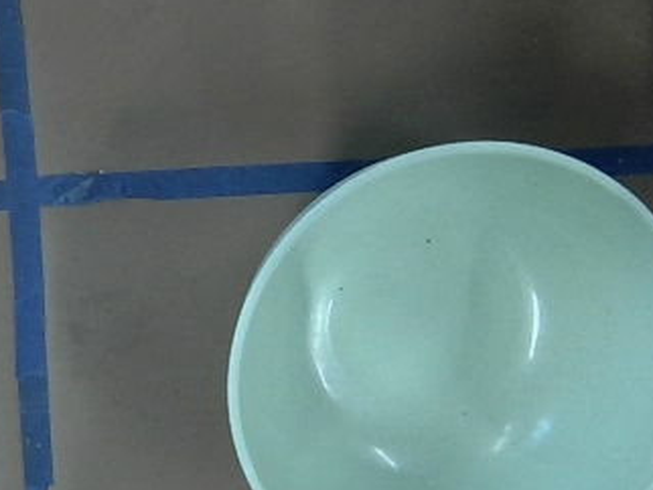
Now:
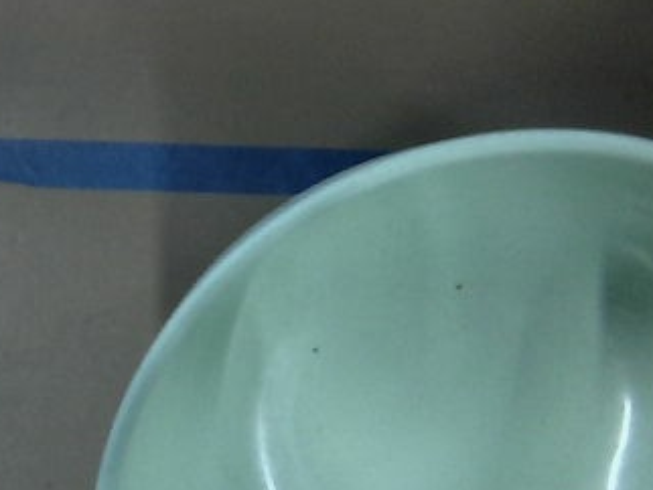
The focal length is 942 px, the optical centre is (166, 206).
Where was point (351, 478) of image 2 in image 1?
[370, 370]
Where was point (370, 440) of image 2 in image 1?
[380, 344]
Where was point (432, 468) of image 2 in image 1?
[421, 359]
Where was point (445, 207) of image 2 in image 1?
[415, 192]
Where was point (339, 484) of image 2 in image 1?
[363, 374]
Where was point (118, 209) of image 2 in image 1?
[210, 210]
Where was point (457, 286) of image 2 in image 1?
[427, 240]
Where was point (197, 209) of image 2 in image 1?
[260, 206]
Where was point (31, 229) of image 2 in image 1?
[156, 227]
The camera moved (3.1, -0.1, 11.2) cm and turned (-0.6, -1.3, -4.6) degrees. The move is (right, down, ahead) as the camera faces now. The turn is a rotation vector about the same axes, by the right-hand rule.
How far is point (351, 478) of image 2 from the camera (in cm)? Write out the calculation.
Match in image 1: (370, 370)
Lens distortion: small
Corrected for the turn = (370, 370) rotated by (0.6, 1.3, 4.6) degrees = (379, 377)
Parallax in y = 377 - 478 = -101 px
Pixels from centre = 377 - 206 = 171 px
Depth = (focal length · move down - pixels from centre · move ahead) / parallax = (942 · (-0.1) - 171 · 11.2) / (-101) = (-94.2 - 1915.2) / (-101) = -2009.4 / (-101) = 19.9 cm
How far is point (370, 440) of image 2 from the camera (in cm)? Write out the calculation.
Match in image 1: (380, 344)
Lens distortion: small
Corrected for the turn = (380, 344) rotated by (0.6, 1.3, 4.6) degrees = (391, 352)
Parallax in y = 352 - 440 = -88 px
Pixels from centre = 352 - 206 = 146 px
Depth = (focal length · move down - pixels from centre · move ahead) / parallax = (942 · (-0.1) - 146 · 11.2) / (-88) = (-94.2 - 1635.2) / (-88) = -1729.4 / (-88) = 19.7 cm
